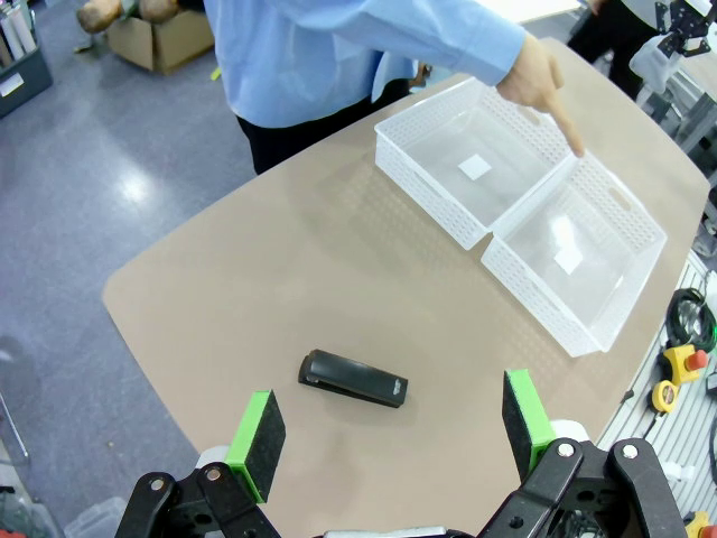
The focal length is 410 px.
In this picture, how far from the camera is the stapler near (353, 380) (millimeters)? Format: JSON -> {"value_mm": 412}
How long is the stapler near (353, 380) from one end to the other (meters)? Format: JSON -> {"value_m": 0.117}
